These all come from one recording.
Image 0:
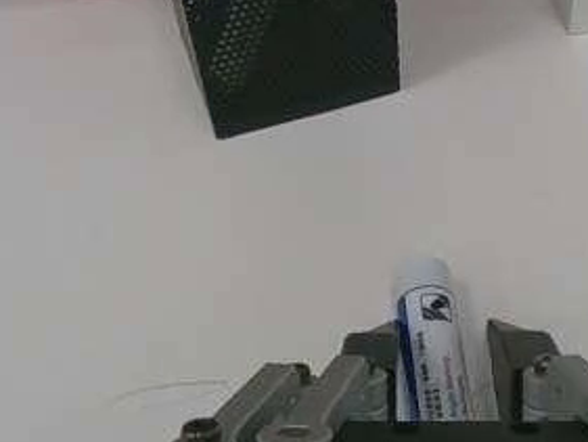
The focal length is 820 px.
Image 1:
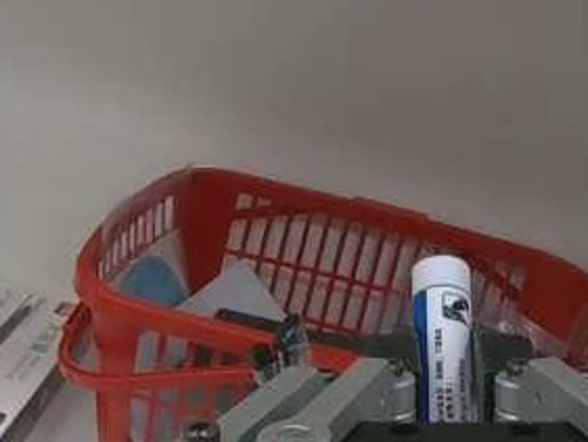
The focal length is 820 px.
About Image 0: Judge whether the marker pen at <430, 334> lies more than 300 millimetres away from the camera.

No

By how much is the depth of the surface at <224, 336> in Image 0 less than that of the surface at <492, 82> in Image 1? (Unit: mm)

209

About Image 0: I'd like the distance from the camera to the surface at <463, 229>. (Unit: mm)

256

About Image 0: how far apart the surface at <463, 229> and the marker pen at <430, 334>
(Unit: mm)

53

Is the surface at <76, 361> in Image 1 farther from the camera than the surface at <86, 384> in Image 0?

Yes

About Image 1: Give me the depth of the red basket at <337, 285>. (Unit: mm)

490

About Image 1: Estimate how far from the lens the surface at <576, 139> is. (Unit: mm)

452

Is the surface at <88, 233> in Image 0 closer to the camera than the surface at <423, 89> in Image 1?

Yes

